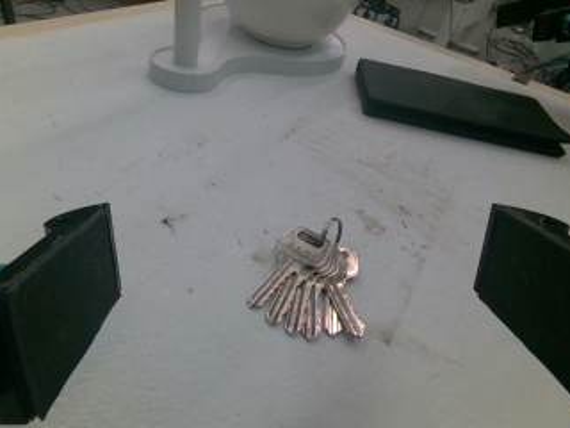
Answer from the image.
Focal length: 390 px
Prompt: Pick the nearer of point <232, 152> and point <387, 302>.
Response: point <387, 302>

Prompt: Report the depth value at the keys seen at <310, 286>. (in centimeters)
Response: about 18.5 cm

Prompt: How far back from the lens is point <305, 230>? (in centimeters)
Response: about 20.9 cm

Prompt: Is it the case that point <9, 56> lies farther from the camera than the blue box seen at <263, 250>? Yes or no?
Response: no blue box in view

